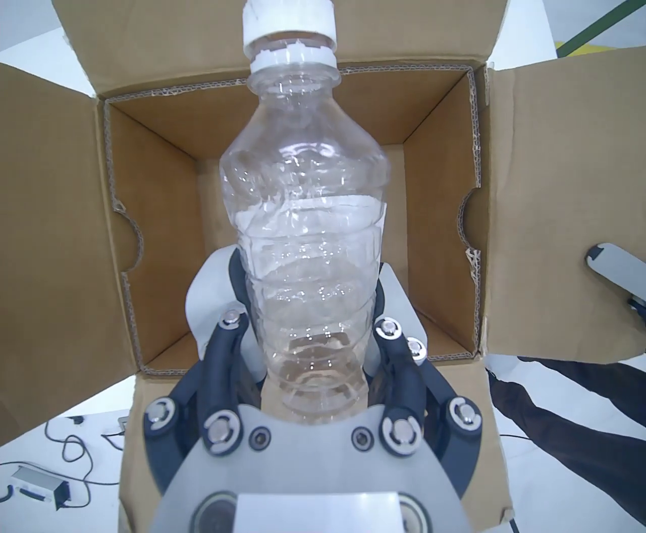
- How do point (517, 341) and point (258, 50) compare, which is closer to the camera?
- point (258, 50)
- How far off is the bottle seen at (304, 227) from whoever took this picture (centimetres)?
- approximately 8.0 centimeters
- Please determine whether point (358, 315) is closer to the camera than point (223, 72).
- yes
